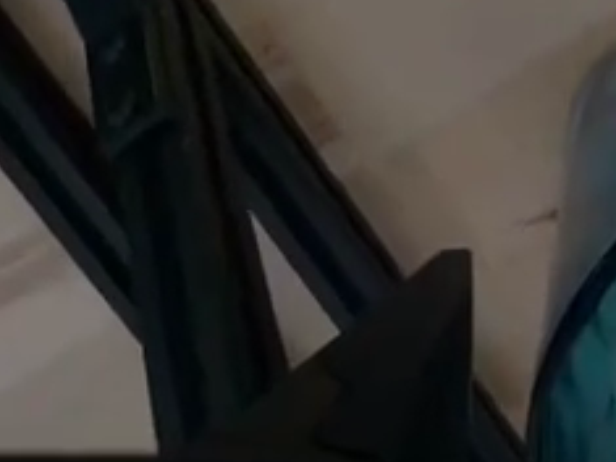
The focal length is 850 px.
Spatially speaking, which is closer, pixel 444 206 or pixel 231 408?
pixel 231 408

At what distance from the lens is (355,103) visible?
0.263m

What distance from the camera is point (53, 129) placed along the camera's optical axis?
26.9 cm

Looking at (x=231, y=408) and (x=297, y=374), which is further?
(x=231, y=408)

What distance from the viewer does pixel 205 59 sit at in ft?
0.767

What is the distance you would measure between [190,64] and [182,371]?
0.085 meters

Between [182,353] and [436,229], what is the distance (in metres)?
0.110

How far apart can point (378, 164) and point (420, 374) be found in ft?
0.653

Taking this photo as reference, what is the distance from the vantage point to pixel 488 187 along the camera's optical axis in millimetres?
264

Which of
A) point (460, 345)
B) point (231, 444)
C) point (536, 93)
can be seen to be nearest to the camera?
point (231, 444)

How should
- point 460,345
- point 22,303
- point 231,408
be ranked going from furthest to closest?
point 22,303 > point 231,408 > point 460,345

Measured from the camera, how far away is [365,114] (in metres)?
0.263

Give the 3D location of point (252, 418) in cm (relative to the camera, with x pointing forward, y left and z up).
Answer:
(6.8, 0.4, -1.4)

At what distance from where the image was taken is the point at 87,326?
315 millimetres

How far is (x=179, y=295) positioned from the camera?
195 mm

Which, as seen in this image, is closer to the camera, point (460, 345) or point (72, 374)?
point (460, 345)

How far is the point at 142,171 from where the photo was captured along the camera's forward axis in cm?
20.8

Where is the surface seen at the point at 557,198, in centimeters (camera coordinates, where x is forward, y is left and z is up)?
(26.0, -7.8, 1.0)

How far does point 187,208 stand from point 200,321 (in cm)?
2.7

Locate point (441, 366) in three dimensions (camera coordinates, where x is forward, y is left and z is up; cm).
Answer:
(8.3, -1.3, -1.3)

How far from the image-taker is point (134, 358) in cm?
31.5

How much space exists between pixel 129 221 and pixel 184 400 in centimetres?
4.5

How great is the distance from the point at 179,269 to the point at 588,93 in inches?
5.12
